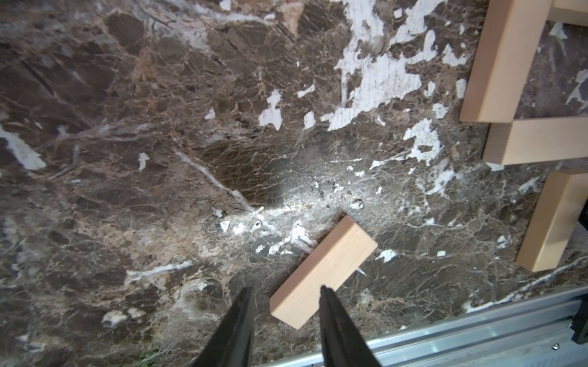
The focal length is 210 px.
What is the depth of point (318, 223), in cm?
15.4
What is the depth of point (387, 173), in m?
0.15
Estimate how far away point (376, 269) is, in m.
0.18
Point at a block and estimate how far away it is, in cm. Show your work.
Pixel: (348, 245)
Endpoints: (279, 319), (362, 229)
Apparent size = sqrt((362 - 279)^2 + (319 - 229)^2) = 122 px
Physical size: about 8.9 cm
Depth = focal length * physical size / apparent size = 210 * 8.9 / 122 = 15.3 cm
